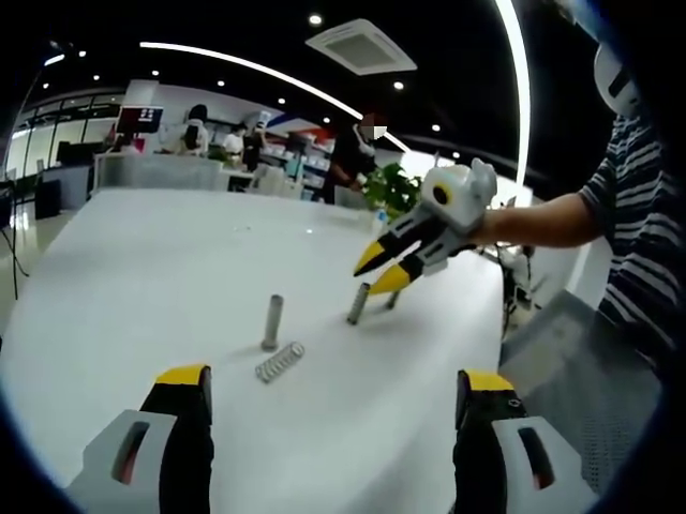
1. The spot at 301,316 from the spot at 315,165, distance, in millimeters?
Straight line: 4930 millimeters.
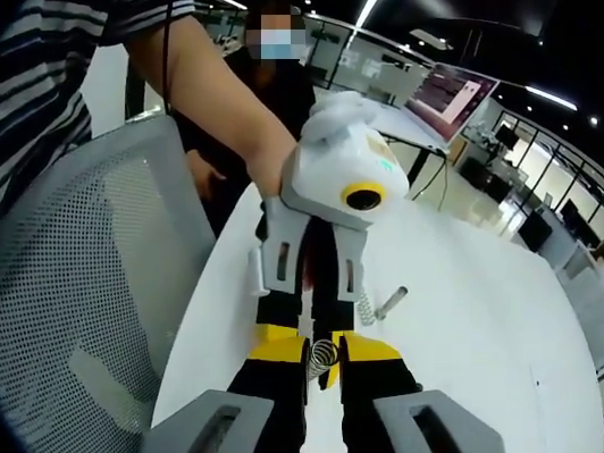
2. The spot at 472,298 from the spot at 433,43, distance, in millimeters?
Straight line: 5676 millimeters.
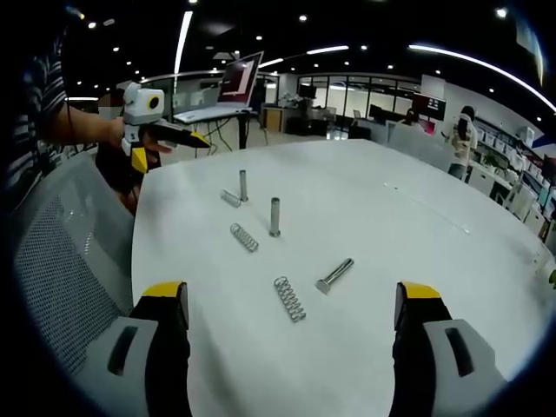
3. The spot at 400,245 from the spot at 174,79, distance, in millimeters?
Straight line: 6131 millimeters.
